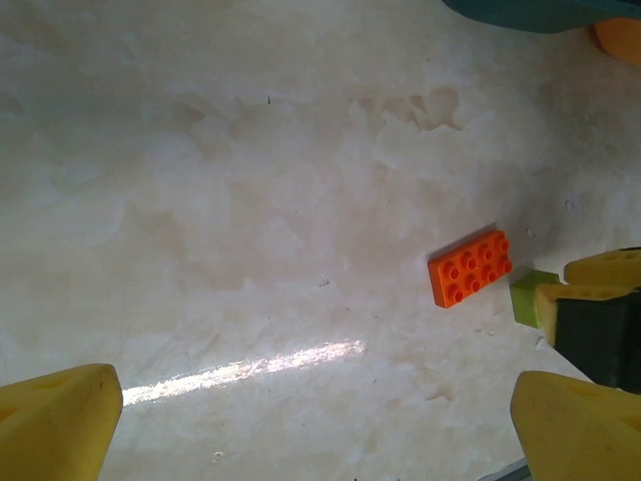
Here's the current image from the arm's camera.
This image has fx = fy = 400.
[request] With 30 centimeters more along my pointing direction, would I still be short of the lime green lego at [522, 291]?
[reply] No
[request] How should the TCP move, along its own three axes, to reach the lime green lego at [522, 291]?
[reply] Right 15.1 centimeters, then down 8.5 centimeters, then forward 17.5 centimeters
